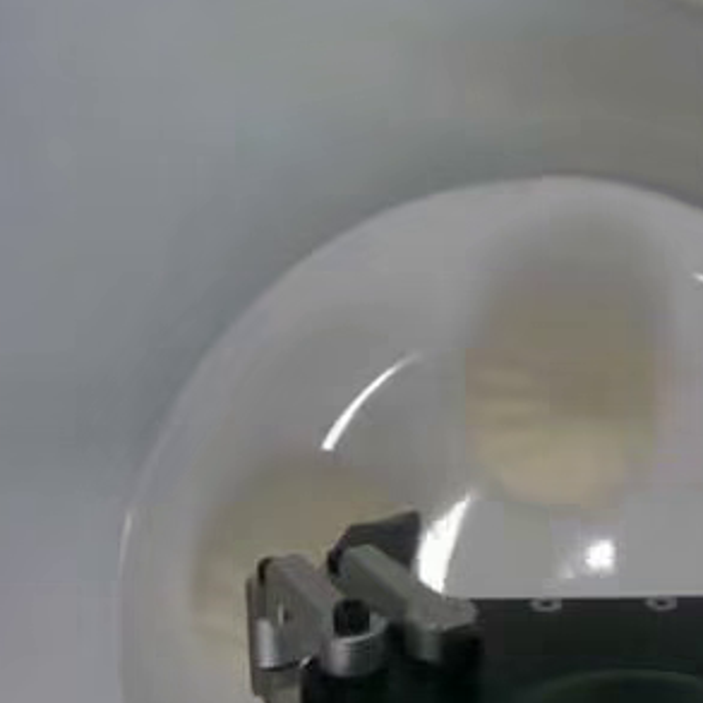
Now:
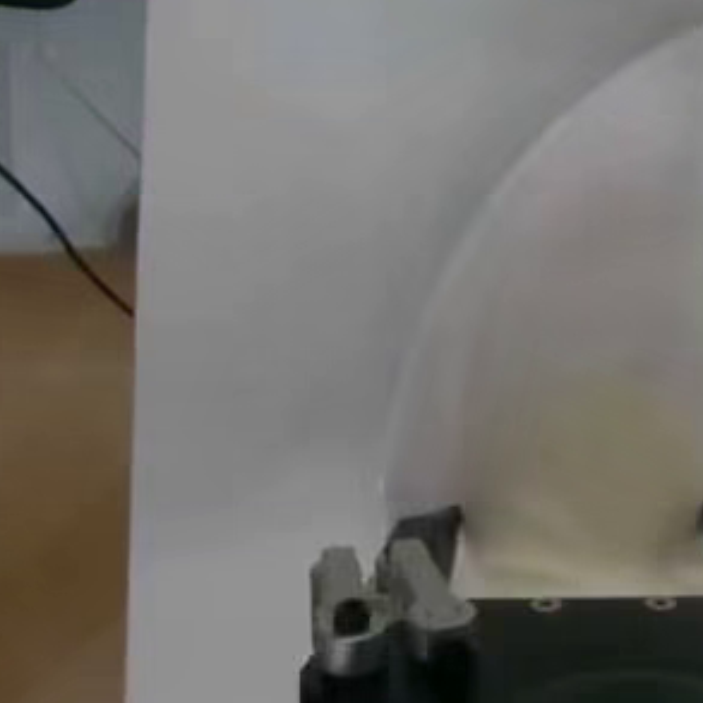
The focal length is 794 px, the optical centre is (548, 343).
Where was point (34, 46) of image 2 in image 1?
out of view
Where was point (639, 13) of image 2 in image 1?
[386, 167]
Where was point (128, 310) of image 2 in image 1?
out of view
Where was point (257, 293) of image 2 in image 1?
[29, 376]
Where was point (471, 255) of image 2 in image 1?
[212, 363]
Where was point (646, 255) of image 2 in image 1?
[371, 368]
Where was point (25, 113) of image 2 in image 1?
out of view
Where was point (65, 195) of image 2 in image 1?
out of view
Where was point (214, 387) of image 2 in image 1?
out of view
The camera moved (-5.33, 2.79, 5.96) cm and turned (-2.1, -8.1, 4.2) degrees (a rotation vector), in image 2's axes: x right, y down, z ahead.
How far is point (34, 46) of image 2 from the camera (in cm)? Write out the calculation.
Same point in image 1: out of view, so can't triangulate
Depth ~ 71.0 cm
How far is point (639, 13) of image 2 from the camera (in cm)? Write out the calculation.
Same point in image 1: (386, 167)
Lens distortion: small
With the camera's turn undone = (386, 167) rotated by (2.1, 8.1, -4.2) degrees = (486, 148)
Parallax in x = 486 - 639 = -153 px
Pixels from centre = 486 - 548 = -62 px
Depth = (focal length * move right - pixels from centre * move ahead) / parallax = (794 * (-5.33) - (-62) * 5.96) / (-153) = (-4232.02 - (-369.52)) / (-153) = -3862.5 / (-153) = 25.2 cm
